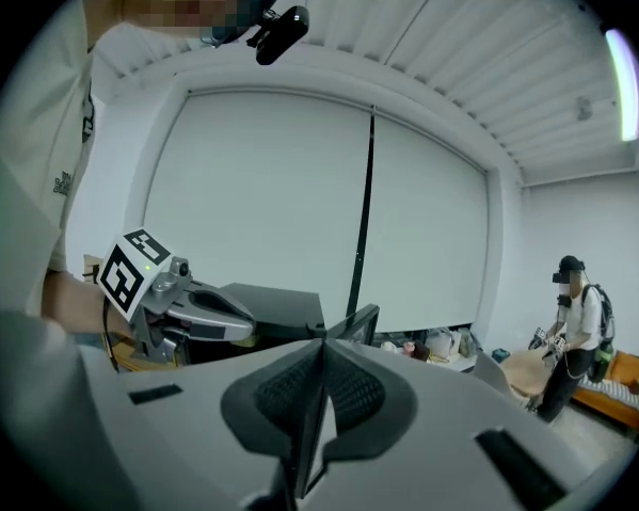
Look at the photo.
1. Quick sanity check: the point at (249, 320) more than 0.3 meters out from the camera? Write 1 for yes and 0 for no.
0
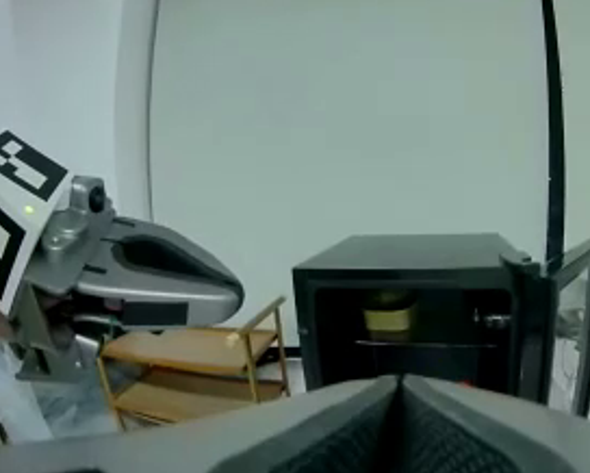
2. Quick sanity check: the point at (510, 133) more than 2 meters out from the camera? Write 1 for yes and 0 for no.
0
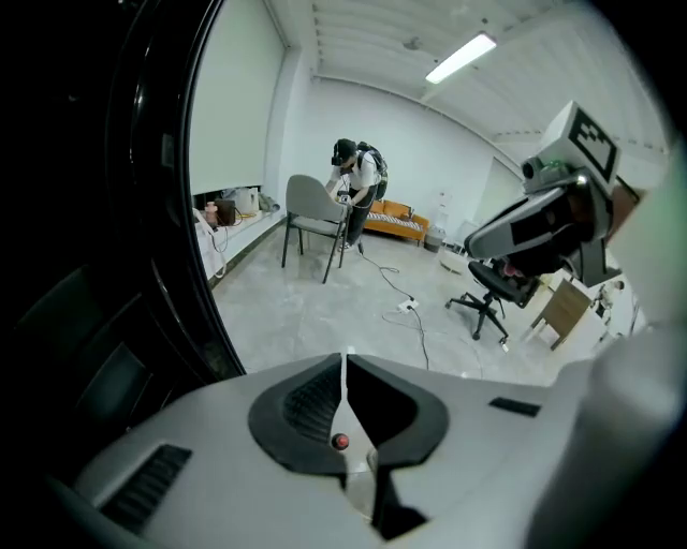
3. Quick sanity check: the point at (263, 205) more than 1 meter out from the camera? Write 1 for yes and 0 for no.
1
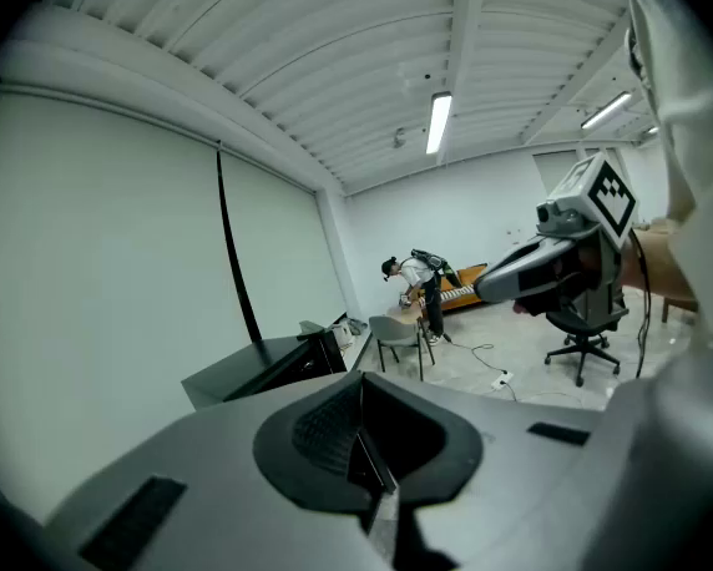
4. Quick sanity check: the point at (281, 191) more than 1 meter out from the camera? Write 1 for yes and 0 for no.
1
